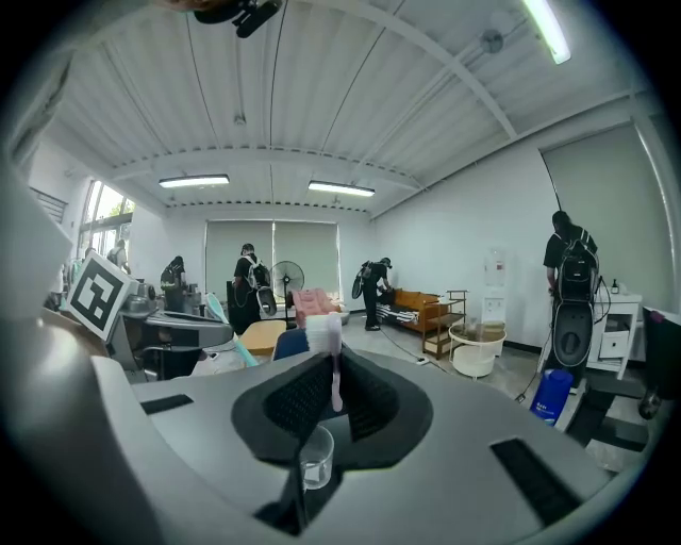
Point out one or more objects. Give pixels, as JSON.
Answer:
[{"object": "white toothbrush", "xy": [335, 377]}]

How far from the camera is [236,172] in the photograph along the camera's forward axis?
7.499ft

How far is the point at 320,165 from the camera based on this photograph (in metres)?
2.138

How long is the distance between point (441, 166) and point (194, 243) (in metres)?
5.445

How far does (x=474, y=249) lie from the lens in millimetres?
2043

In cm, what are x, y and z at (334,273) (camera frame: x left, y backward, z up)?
(10.1, -430.3, -11.0)

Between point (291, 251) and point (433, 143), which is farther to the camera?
point (291, 251)

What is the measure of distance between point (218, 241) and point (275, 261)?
1.513 m

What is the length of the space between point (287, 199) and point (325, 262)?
1.827 m

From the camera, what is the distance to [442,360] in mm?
1566

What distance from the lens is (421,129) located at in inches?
61.16

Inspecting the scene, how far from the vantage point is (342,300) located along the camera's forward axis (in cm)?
429.1

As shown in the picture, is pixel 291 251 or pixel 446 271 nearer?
pixel 446 271

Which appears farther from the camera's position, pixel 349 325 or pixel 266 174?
pixel 349 325

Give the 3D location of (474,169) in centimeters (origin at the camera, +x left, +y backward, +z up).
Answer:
(-212.8, -184.1, 155.7)

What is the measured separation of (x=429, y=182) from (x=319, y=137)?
6.800ft

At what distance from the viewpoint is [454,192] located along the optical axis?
7.352 feet

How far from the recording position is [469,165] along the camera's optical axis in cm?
189.0
